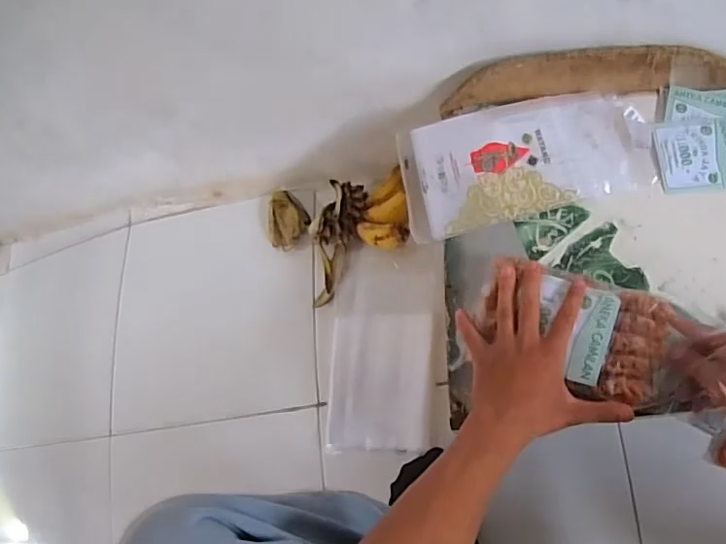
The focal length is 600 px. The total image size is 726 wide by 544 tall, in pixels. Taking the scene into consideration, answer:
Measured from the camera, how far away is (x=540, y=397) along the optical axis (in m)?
0.492

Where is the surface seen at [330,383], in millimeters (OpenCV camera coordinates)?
(-48, 153, 824)

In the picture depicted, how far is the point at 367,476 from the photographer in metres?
0.746

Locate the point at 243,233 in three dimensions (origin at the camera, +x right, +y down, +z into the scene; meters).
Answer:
(-0.203, -0.066, 0.989)

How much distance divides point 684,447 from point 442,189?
43.2 cm

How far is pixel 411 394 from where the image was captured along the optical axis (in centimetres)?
76.1

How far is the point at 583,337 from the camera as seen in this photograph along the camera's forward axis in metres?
0.525

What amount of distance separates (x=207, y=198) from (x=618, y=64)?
2.394 ft

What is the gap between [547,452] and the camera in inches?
25.87

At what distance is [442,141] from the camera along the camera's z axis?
27.25 inches

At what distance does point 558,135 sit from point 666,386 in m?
0.313

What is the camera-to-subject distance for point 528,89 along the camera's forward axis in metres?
0.685

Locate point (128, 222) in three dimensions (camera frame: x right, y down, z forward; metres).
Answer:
(-0.464, -0.103, 1.101)

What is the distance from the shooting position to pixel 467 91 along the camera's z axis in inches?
27.63

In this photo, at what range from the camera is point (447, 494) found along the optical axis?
14.72 inches

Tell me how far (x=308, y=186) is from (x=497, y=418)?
0.616 meters
